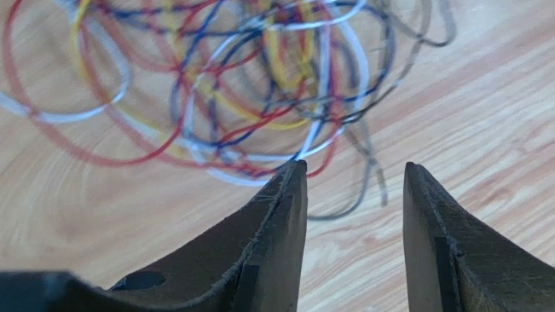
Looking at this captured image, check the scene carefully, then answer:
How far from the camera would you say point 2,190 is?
0.28m

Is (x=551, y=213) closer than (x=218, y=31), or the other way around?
(x=218, y=31)

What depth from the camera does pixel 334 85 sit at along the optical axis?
0.869 ft

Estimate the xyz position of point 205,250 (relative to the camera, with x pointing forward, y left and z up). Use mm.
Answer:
(90, 11, -14)

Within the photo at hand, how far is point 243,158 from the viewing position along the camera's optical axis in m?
0.28

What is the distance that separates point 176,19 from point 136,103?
44 mm

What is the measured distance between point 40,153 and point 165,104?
0.06m

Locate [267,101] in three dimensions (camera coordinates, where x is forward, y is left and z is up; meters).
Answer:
(0.268, 0.004, 0.026)

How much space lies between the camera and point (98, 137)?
0.904 ft

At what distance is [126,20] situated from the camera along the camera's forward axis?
10.10 inches

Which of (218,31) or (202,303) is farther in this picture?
(218,31)

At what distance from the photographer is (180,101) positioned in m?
0.27

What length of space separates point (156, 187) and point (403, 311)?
14.8cm

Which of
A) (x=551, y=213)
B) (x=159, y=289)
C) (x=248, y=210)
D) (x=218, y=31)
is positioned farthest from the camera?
(x=551, y=213)

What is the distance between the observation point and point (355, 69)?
0.860 feet

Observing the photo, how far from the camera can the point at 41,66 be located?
0.26 m

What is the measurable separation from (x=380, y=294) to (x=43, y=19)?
21.5cm

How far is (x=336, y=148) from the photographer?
0.28m

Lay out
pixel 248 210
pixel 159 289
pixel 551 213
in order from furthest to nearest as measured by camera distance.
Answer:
pixel 551 213, pixel 248 210, pixel 159 289

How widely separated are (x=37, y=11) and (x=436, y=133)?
7.62 inches

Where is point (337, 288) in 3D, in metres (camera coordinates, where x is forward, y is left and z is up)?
(0.302, -0.033, -0.071)

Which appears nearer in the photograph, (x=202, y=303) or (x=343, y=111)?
(x=202, y=303)

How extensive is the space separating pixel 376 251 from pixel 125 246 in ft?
0.42
